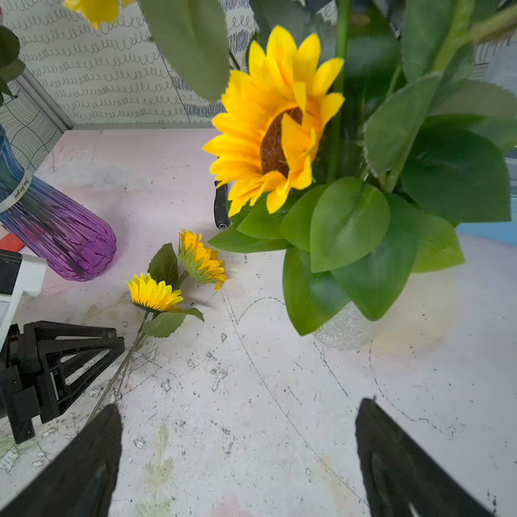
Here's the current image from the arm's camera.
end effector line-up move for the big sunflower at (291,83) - 2.4 centimeters right and 9.3 centimeters up.
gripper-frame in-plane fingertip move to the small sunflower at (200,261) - 4.7 centimeters left and 8.6 centimeters down.
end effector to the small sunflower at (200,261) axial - 26.3 centimeters.
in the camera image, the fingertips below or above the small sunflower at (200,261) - Below.
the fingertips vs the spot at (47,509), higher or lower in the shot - Higher.
